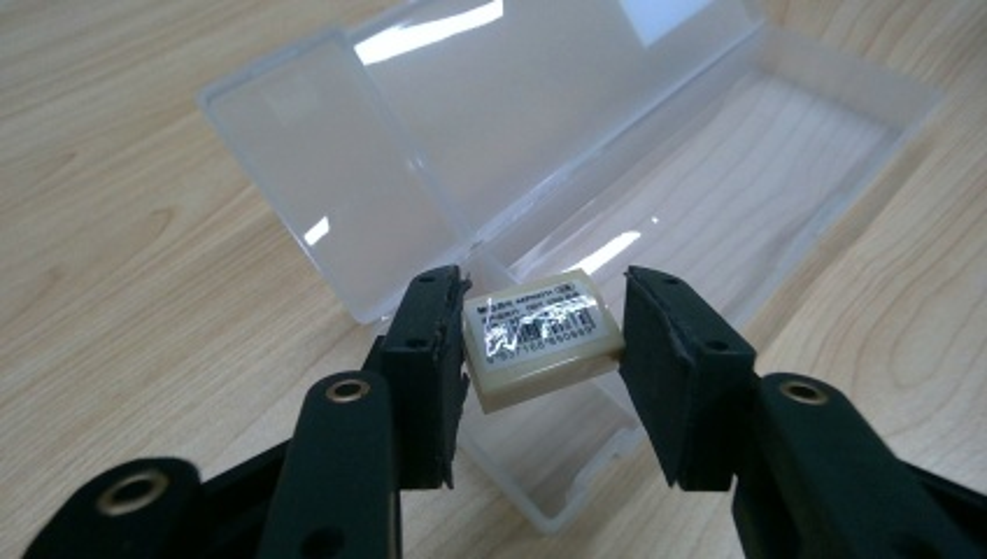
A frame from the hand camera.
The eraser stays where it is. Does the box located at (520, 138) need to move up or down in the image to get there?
down

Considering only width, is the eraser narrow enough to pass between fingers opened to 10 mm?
no

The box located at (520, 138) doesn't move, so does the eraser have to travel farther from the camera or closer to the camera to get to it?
farther

